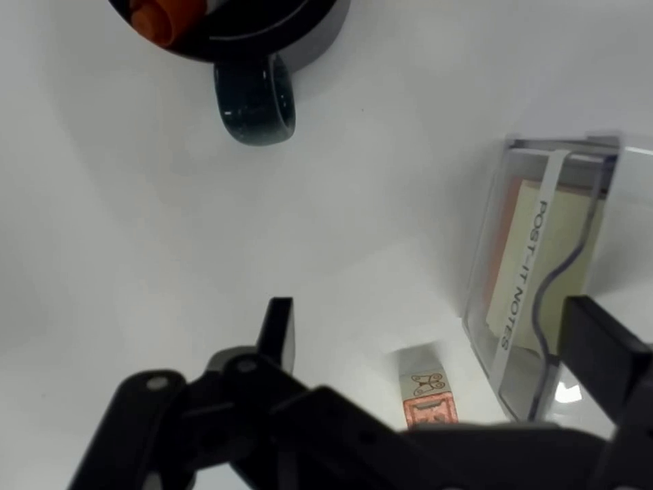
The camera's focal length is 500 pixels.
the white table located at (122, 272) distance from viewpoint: 318 millimeters
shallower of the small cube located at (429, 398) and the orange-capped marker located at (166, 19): the orange-capped marker
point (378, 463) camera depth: 77 millimeters
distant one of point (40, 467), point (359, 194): point (40, 467)
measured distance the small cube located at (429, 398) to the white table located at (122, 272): 204 millimeters
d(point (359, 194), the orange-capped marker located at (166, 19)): 150 millimeters
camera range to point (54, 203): 309 millimeters
